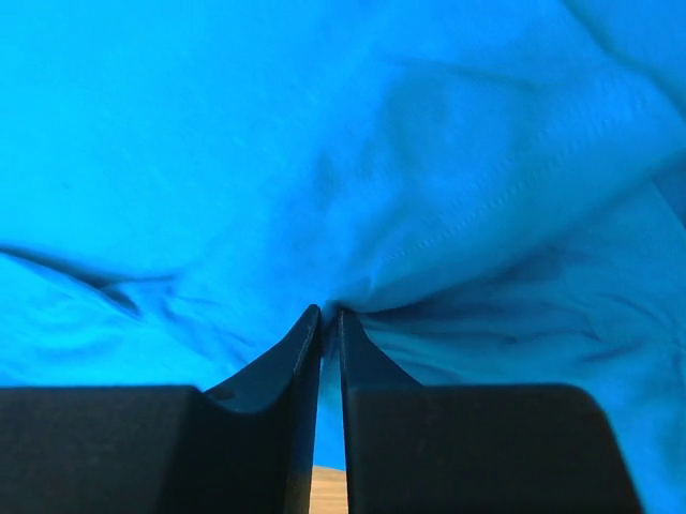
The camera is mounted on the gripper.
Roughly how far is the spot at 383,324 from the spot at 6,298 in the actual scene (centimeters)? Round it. roughly 30 centimeters
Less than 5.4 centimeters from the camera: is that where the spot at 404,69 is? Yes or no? No
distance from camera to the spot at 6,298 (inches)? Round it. Estimated at 12 inches.
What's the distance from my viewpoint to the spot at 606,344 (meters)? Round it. About 0.12 meters from the camera.
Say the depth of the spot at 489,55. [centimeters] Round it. It's about 11 centimeters away.
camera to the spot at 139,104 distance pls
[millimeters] Its depth is about 179 millimeters.
